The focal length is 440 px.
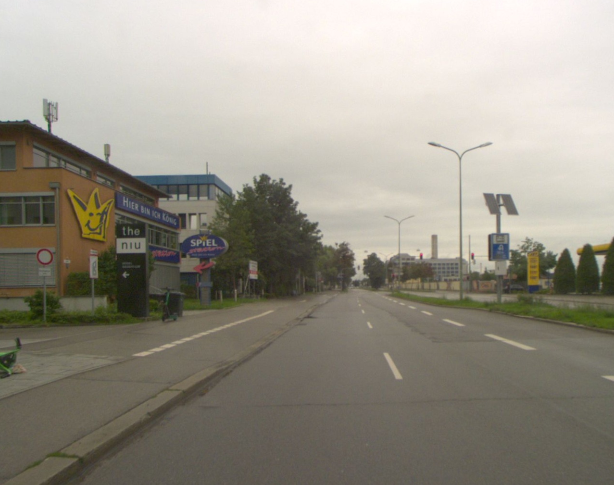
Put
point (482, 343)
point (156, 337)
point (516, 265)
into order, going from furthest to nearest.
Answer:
point (516, 265)
point (156, 337)
point (482, 343)

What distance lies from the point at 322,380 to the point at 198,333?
7.71m

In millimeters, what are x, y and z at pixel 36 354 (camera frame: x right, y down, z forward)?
(-5726, 2436, 9651)

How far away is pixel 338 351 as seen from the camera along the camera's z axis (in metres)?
10.8

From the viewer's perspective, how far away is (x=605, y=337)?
11.0 metres

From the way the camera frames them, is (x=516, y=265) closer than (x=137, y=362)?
No

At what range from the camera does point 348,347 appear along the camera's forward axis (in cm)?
1148

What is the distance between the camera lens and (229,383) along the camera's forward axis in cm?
766

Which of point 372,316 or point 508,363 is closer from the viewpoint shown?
point 508,363

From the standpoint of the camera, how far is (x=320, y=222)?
5297cm

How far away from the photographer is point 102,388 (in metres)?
6.77

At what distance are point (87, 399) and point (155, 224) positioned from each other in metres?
32.0

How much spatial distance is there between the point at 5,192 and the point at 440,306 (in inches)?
1019

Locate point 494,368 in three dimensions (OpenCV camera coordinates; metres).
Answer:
(3.54, 2.38, 7.75)

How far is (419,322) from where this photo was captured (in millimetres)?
17781

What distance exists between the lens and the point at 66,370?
8.01 meters

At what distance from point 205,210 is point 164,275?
713 inches

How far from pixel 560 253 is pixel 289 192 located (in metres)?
33.1

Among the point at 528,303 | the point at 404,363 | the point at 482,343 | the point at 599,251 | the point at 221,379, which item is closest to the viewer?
the point at 221,379

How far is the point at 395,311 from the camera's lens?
2465 cm

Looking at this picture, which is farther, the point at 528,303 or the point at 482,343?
the point at 528,303

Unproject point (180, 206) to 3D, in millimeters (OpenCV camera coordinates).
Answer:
(-15030, -4019, 55302)

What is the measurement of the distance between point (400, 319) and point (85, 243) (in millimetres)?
19269
